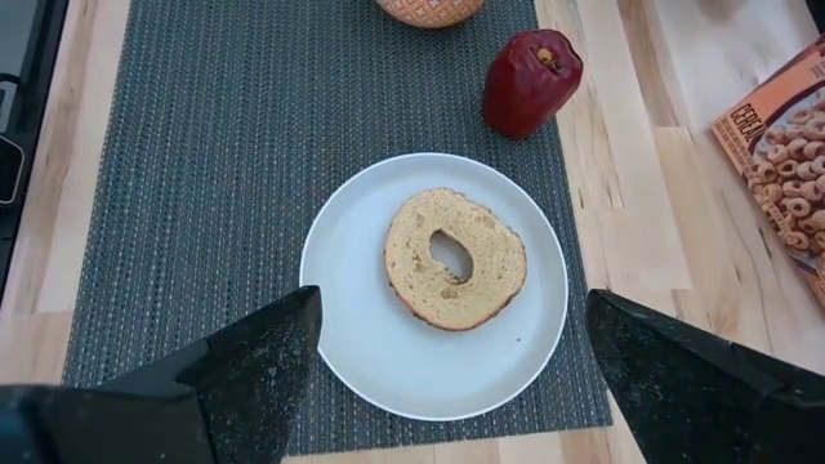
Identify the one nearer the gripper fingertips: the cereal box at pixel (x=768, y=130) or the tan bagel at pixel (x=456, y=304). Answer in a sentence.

It would be the tan bagel.

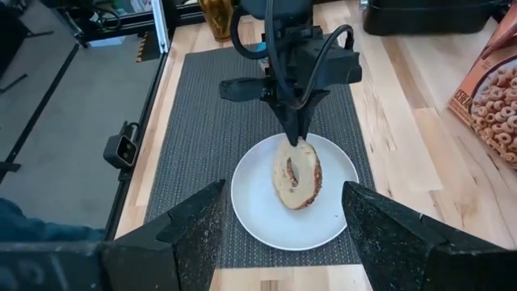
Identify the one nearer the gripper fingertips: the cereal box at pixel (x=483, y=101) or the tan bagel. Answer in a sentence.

It would be the tan bagel.

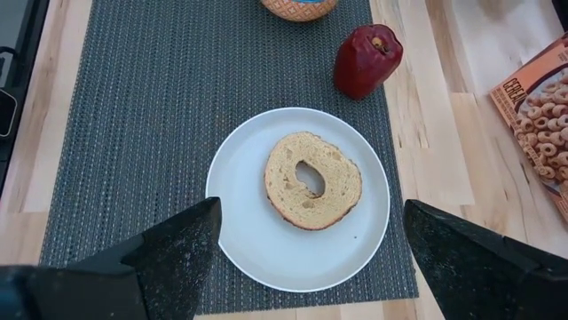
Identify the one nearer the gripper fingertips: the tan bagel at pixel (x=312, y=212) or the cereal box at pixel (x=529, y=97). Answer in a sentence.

It would be the tan bagel.

